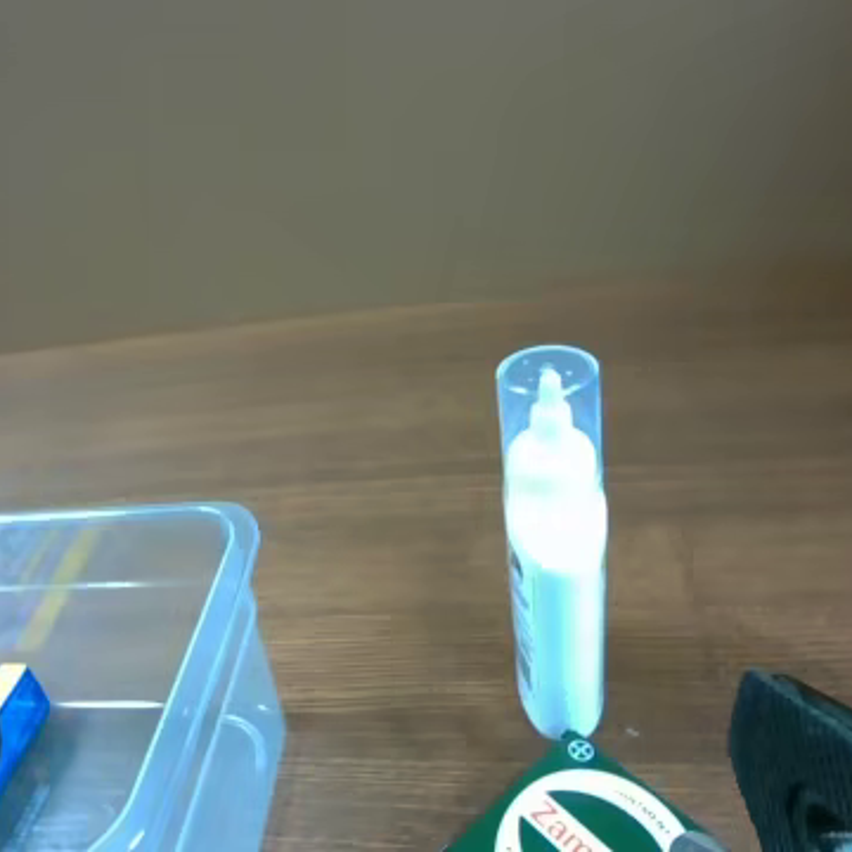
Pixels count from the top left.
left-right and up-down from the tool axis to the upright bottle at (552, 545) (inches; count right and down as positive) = 1.9, 2.0
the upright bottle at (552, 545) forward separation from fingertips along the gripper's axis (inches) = 4.4
